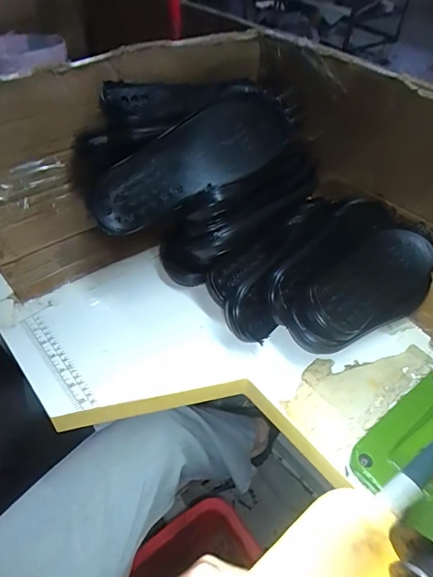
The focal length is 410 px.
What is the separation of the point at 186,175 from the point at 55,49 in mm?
637

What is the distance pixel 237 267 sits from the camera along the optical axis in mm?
575

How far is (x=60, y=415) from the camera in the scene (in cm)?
46.2

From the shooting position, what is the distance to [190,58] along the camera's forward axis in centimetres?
62.1

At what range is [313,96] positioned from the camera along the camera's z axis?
2.039 ft

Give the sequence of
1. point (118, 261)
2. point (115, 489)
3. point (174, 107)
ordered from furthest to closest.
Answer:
point (118, 261) > point (174, 107) > point (115, 489)

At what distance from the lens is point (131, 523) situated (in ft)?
1.611

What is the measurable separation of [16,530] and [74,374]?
179mm

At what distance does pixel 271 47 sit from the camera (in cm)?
63.8

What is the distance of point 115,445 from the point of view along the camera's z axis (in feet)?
1.742

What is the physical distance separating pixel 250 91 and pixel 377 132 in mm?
227

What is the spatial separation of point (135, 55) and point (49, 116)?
0.154 meters

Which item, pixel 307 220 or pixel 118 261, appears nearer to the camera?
pixel 307 220

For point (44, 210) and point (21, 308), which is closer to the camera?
point (21, 308)

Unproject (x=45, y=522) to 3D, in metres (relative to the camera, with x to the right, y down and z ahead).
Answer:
(-0.192, 0.262, 0.462)

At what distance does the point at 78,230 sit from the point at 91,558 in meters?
0.452

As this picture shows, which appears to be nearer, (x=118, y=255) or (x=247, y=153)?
(x=247, y=153)

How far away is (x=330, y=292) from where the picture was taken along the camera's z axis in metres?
0.516

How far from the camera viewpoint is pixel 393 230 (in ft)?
2.012

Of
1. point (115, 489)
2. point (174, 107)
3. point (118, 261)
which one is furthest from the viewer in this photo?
point (118, 261)

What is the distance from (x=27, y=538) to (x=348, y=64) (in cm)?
71.0

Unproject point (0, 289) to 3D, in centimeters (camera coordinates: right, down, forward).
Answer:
(-31.5, 0.1, 60.1)

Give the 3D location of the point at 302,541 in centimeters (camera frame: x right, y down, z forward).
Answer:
(2.8, 8.1, 13.2)
